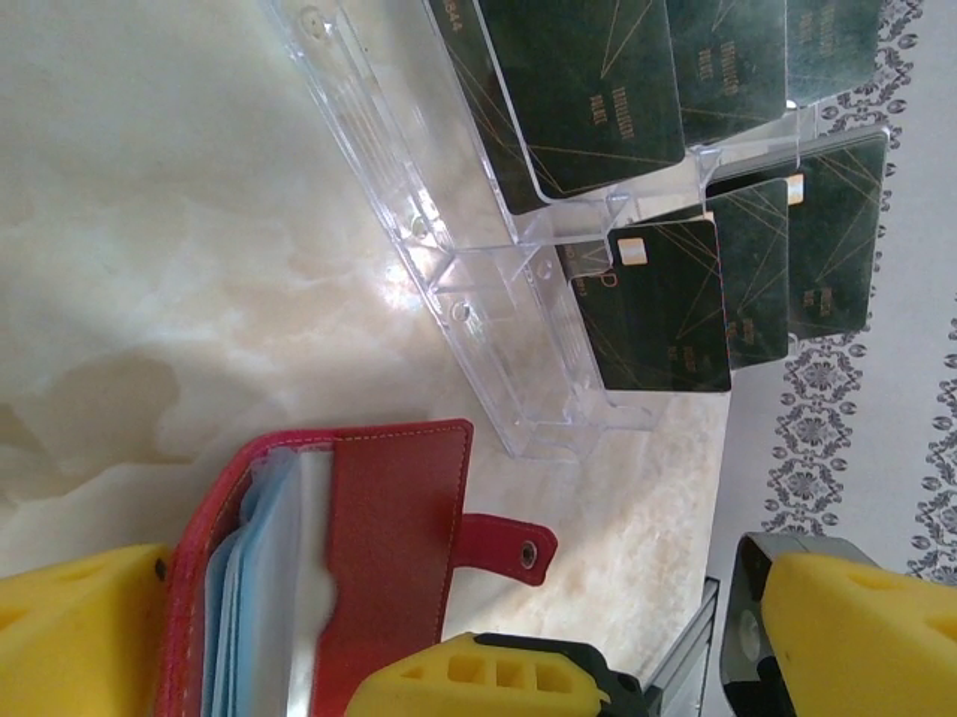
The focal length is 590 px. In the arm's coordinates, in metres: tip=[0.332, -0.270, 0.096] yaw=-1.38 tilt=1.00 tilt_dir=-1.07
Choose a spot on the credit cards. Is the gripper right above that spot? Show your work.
Credit cards: at (589, 82)
Where the gripper would land: (192, 471)
Offset right in the picture ≈ 0.085 m
Offset up in the picture ≈ 0.096 m
Picture right, in the arm's axes = (cos(yaw), sin(yaw)) = (cos(-1.38), sin(-1.38)) = (0.190, -0.982)
Picture up, in the arm's axes = (-sin(yaw), cos(yaw)) = (0.982, 0.190)
Move = offset right × picture right + offset up × picture up = 0.085 × (0.190, -0.982) + 0.096 × (0.982, 0.190) = (0.110, -0.065) m
Target = tip + move = (0.332, -0.270) + (0.110, -0.065) = (0.442, -0.335) m
Length of the move = √(0.110² + (-0.065)²) = 0.128 m
Lined up (within 0.02 m)? 0.128 ≥ 0.02, so no
